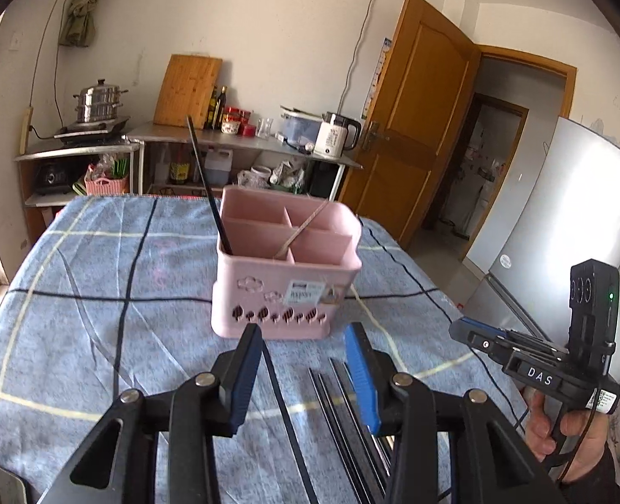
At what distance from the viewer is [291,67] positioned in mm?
1305

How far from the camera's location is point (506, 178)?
7.044ft

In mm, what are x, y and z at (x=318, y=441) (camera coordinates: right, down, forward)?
(10, 176, 196)

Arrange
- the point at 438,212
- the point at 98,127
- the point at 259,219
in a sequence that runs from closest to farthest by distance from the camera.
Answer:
the point at 259,219, the point at 98,127, the point at 438,212

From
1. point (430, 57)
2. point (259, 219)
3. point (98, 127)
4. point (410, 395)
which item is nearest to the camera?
point (410, 395)

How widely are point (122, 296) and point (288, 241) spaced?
22.0cm

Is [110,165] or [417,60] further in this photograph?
[417,60]

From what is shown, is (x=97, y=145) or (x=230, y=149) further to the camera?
(x=230, y=149)

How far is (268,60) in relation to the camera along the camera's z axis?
1235 mm

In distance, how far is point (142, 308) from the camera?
0.841 ft

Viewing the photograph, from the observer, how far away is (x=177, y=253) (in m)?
0.359

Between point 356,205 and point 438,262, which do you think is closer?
point 356,205

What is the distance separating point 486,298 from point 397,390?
44.15 inches

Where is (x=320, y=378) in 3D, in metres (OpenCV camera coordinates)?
(0.012, 0.137, 0.259)

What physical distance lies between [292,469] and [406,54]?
174.8 centimetres

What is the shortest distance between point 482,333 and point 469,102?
6.666 ft

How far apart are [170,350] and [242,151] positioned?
1.481 metres

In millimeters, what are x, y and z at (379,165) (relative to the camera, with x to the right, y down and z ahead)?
(431, -541, 1521)

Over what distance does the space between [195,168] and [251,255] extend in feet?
4.390

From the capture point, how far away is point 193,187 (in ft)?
4.475

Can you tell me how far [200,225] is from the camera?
44.1 centimetres

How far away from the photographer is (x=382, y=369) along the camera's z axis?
81 mm

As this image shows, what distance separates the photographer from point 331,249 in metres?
0.295
